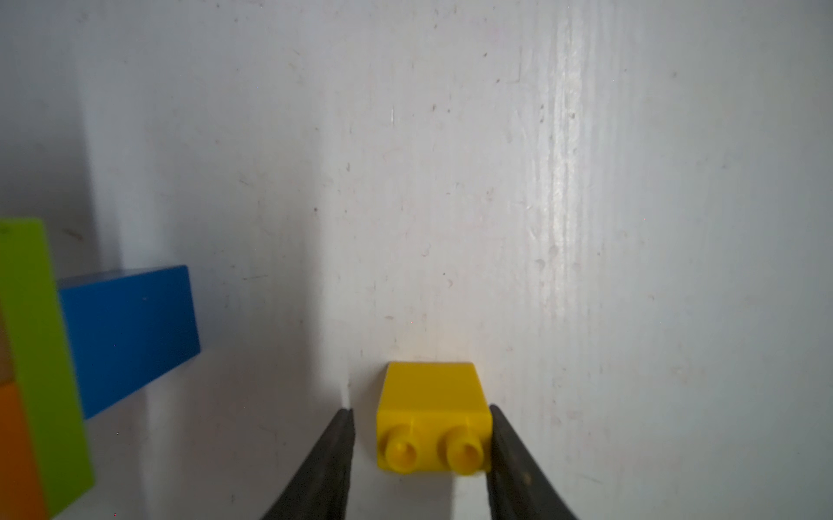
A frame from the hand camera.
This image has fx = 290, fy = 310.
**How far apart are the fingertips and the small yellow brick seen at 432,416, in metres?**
0.019

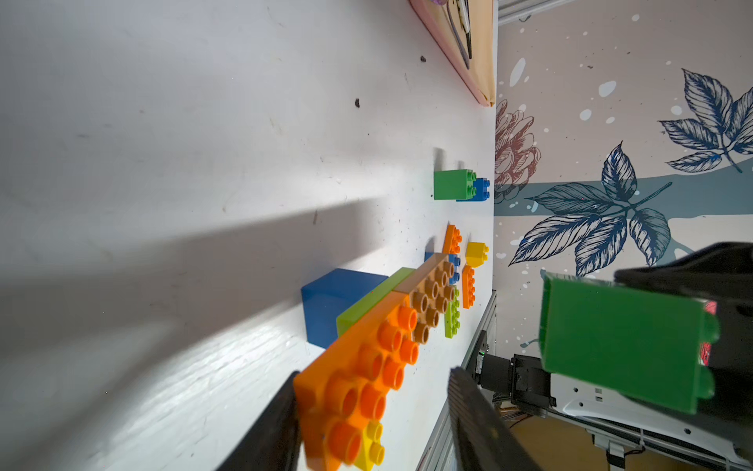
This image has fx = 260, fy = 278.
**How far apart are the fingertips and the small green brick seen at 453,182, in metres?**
0.247

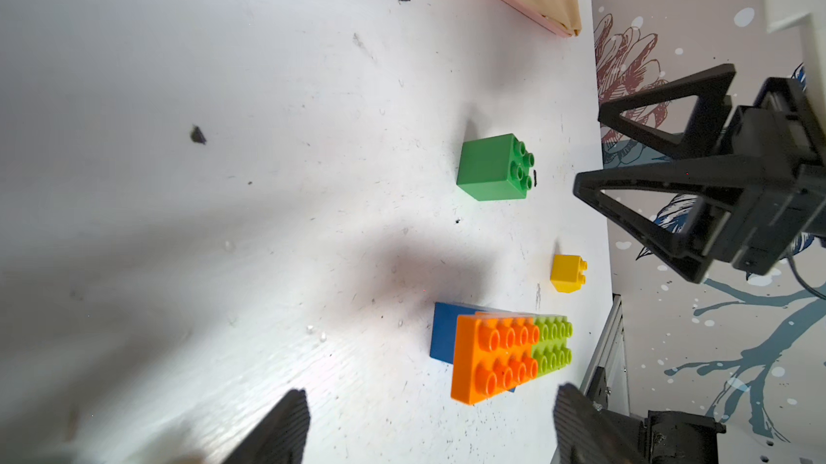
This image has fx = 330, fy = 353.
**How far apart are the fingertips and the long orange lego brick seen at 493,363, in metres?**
0.061

